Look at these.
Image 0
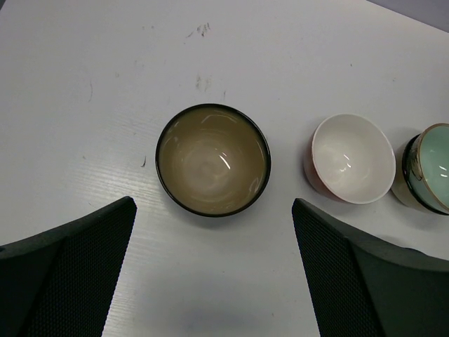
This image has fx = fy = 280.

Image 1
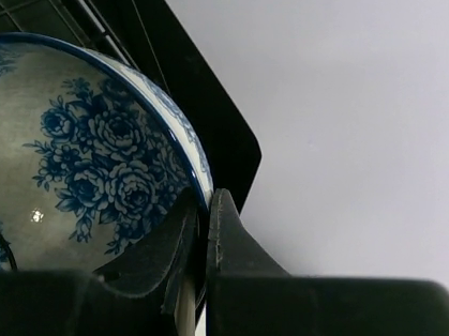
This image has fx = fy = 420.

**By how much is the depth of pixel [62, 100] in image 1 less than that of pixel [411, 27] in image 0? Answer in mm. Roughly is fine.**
335mm

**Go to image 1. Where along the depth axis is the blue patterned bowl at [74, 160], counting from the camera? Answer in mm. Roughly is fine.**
173mm

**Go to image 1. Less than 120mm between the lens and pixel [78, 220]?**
no

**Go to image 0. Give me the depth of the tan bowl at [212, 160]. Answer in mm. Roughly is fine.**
340mm

